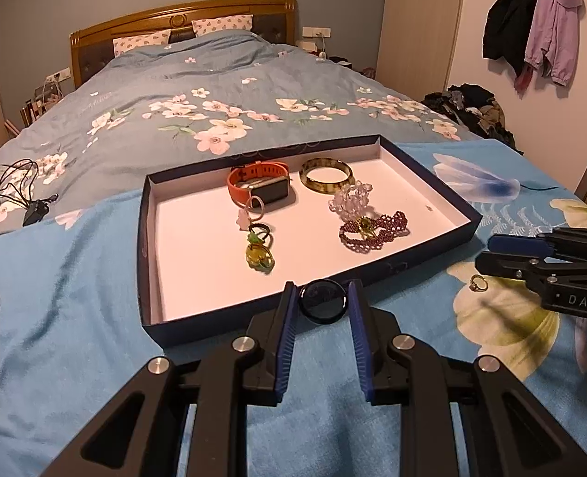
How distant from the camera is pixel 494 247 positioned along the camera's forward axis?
0.186 m

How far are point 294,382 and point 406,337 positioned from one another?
0.107m

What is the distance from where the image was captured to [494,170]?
360mm

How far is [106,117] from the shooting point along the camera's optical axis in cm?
65.1

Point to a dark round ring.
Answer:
(322, 302)

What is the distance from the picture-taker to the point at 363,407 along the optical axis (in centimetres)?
14.8

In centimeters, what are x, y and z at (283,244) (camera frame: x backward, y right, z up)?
(-24.8, -0.9, -0.5)

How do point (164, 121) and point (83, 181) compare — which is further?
point (164, 121)

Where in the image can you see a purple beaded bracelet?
(374,231)

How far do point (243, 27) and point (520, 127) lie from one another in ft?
6.314

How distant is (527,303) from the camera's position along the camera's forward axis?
0.619 feet

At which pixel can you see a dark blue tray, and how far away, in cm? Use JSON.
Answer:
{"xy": [181, 325], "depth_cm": 16.2}

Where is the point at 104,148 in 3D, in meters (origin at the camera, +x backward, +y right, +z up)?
(-0.483, -0.408, 0.178)

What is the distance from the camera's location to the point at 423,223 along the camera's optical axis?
0.270 metres

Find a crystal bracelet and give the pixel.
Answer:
[351, 199]

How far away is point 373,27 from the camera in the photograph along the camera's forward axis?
6.543 feet

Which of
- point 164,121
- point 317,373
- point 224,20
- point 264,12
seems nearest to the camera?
point 317,373

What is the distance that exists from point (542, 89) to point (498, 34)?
398 mm

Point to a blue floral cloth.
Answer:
(65,289)

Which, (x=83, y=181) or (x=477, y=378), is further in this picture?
(x=83, y=181)

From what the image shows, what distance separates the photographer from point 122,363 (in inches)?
6.31

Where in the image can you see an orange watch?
(257,182)

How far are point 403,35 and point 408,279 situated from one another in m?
2.470
